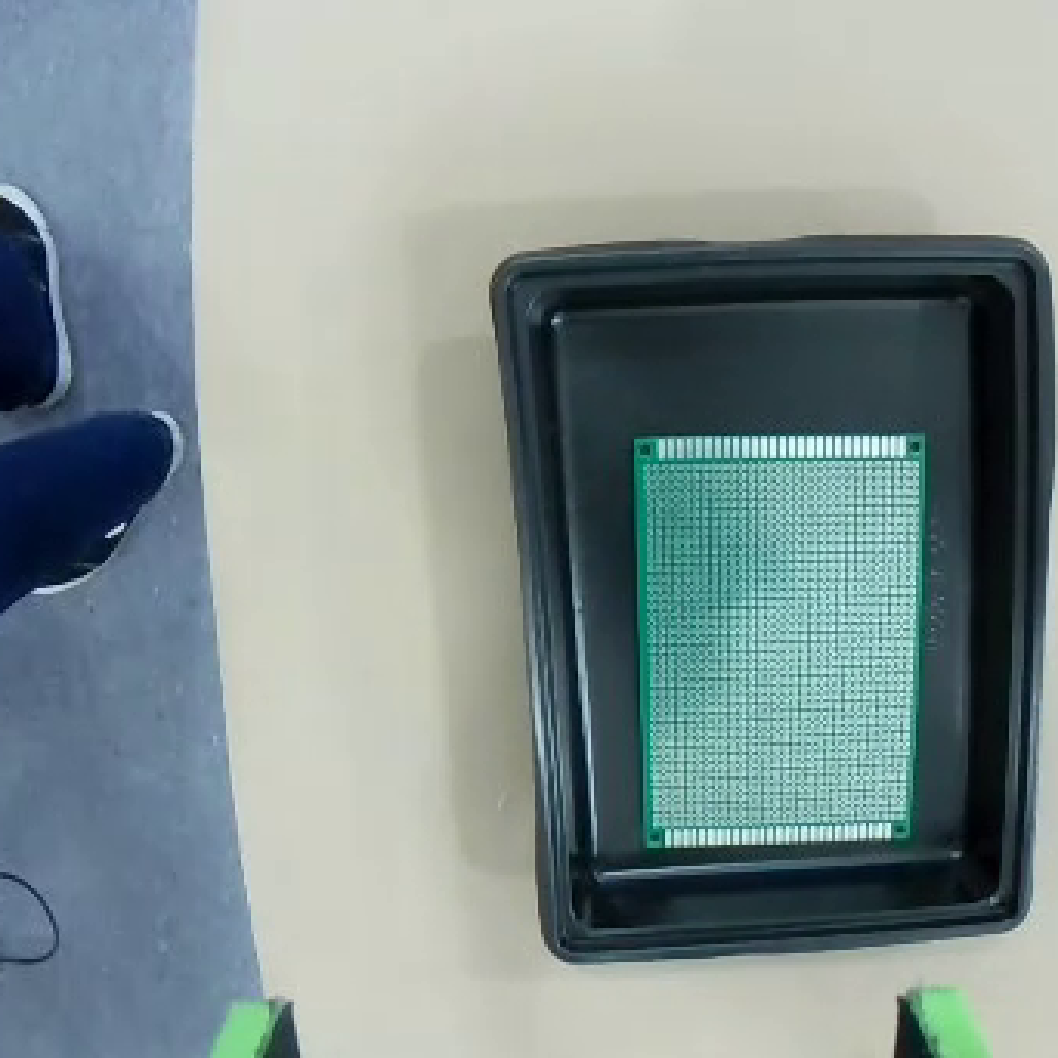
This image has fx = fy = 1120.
I need the length of the BCB located at <784, 632>. Answer in inches. -> 4.7 inches
Could you tell me whether the BCB located at <784, 632> would fit into a gap 8 inches wide? True or false? -> true
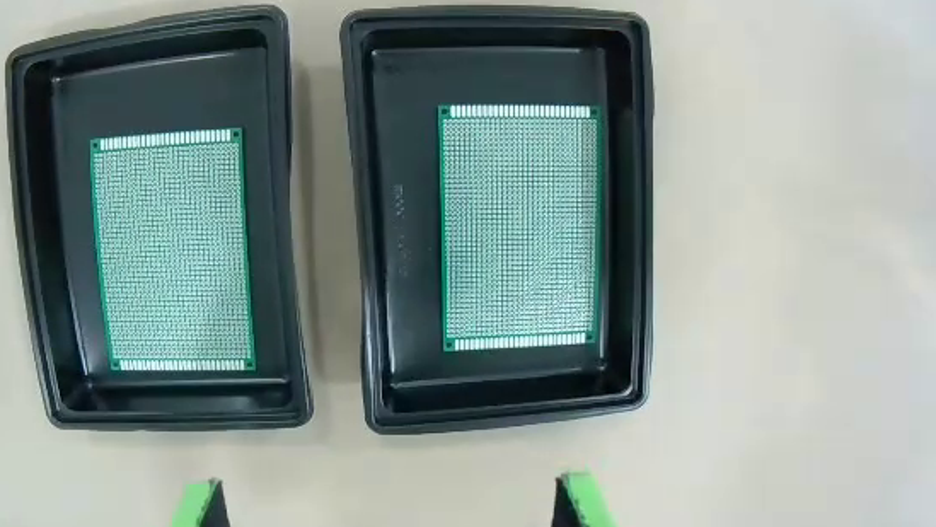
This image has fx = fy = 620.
I need the length of the BCBs located at <517, 227>. Answer in inches. -> 4.7 inches
